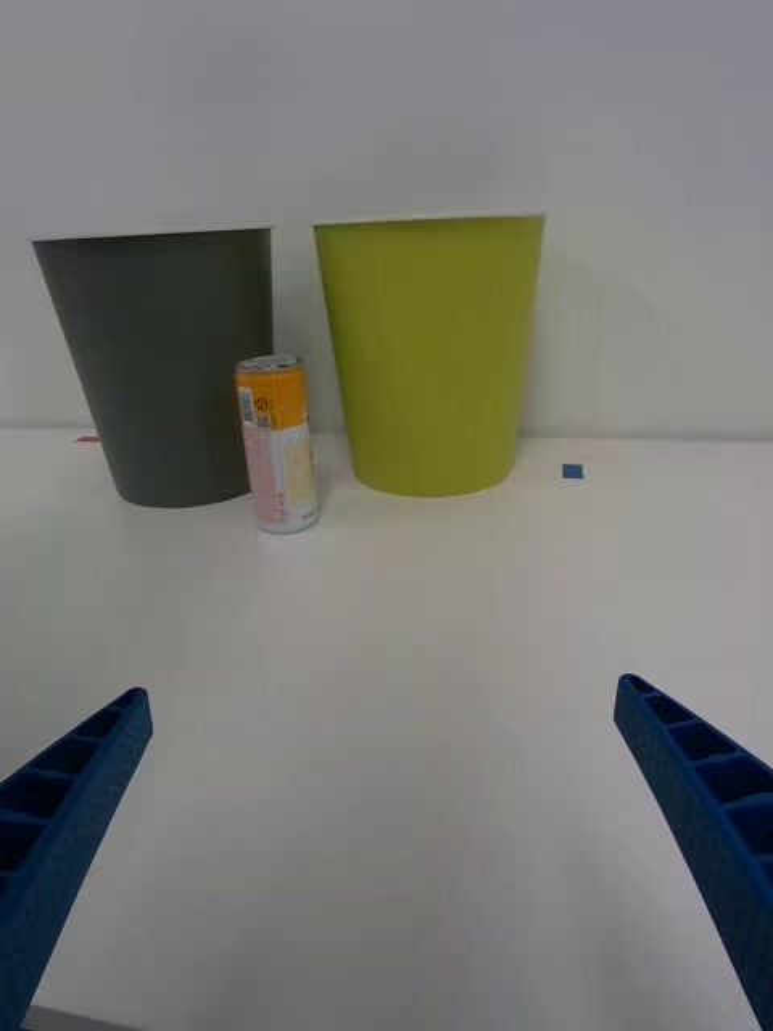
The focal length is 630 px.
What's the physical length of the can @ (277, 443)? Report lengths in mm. It's 138 mm long.
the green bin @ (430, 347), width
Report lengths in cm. That'd be about 17.0 cm.
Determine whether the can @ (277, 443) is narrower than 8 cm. yep
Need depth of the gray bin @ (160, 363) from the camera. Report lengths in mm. I'd estimate 506 mm.
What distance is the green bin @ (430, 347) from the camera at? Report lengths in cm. I'd estimate 50.4 cm.
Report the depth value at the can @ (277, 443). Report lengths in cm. 47.8 cm or so.
